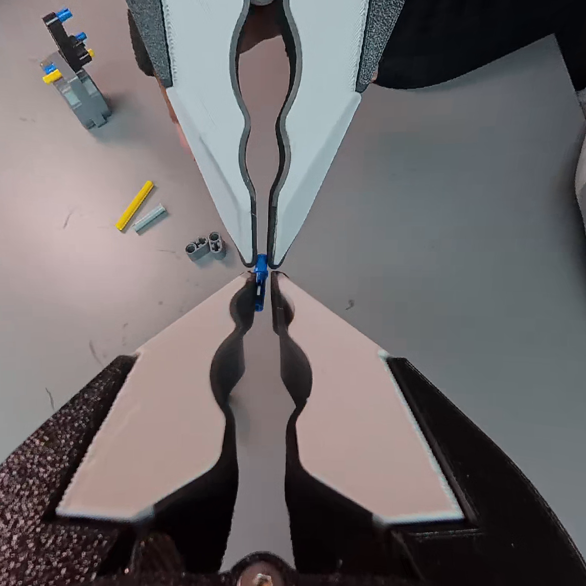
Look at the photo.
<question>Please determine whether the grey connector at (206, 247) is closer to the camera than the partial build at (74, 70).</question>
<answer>Yes.</answer>
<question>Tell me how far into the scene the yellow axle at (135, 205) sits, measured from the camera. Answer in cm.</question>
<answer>Approx. 26.7cm.</answer>
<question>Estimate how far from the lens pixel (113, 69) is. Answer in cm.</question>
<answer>Approx. 34.2cm.</answer>
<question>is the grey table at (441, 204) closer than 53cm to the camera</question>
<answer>Yes.</answer>
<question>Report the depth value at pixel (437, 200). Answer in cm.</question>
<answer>Approx. 24.3cm.</answer>
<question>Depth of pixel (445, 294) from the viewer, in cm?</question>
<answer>Approx. 21.6cm.</answer>
